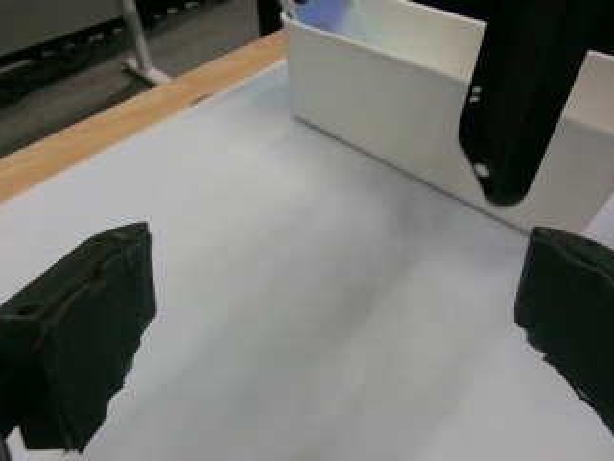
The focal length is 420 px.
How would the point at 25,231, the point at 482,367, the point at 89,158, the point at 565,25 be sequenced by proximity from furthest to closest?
the point at 89,158, the point at 25,231, the point at 482,367, the point at 565,25

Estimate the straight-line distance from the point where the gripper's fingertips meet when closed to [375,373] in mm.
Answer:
143

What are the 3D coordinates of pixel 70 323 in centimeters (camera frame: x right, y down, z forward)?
(-3.7, 1.5, 6.4)

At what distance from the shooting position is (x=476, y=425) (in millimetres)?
215

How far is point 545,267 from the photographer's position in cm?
8.6

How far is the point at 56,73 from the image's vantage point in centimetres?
179.3

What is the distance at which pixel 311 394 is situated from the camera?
0.739 ft

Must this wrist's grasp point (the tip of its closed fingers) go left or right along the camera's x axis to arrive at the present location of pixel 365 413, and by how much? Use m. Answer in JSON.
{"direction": "right", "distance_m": 0.024}

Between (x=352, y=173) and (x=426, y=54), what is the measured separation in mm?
127

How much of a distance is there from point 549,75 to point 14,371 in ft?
0.521

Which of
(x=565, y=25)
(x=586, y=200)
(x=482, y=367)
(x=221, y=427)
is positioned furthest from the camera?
(x=586, y=200)

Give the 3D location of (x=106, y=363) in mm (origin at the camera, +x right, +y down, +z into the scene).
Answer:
(-37, 24, 75)

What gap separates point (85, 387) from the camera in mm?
69

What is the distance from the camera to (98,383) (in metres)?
0.073

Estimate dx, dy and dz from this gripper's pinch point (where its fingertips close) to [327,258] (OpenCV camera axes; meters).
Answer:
(0.007, 0.012, 0.175)

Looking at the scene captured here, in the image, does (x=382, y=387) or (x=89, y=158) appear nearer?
(x=382, y=387)

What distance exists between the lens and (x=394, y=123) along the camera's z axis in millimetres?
322

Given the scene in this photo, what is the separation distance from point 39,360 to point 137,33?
187.0 cm

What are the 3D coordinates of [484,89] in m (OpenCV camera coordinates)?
(0.080, -0.063, 0.188)

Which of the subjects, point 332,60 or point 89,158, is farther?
point 89,158

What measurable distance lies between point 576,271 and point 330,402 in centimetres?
17.1

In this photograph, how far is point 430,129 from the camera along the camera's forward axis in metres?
0.302

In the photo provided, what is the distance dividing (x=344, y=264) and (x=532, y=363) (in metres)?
0.125

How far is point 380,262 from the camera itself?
0.287 metres

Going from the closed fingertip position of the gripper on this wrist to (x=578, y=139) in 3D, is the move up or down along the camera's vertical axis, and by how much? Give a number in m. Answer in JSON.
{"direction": "up", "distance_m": 0.059}

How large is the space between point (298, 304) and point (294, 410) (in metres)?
0.066
